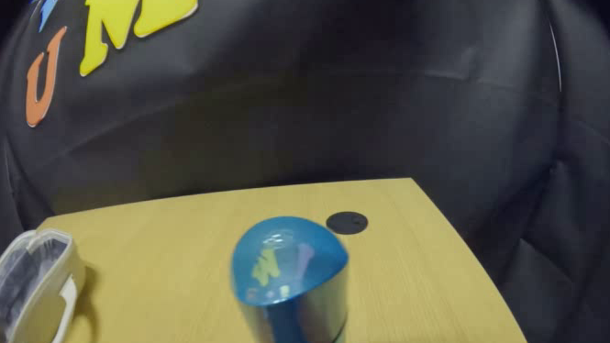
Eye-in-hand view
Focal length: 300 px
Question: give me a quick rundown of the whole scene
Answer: A light wood-grain table stands in front of a black sheet with colorful letters on it, including an orange U and a yellow M. A shiny item with a rounded blue top is at the front, with a flat black disc just behind it. A white object with a dark see-through part is partly in view at the left edge.

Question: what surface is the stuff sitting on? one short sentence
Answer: It's sitting on a light wood-grain tabletop.

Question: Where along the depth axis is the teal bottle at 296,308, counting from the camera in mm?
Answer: 64

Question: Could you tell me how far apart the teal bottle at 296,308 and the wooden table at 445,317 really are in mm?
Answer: 229

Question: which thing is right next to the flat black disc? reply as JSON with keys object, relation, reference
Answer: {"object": "shiny blue-topped item", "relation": "next to", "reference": "flat black disc"}

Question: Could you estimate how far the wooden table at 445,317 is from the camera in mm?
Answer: 212

